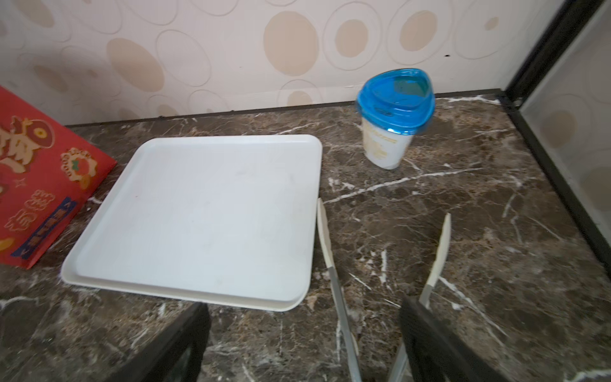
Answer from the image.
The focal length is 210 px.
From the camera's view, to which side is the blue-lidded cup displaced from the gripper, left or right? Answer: right
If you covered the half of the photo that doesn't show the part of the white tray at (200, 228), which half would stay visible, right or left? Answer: left
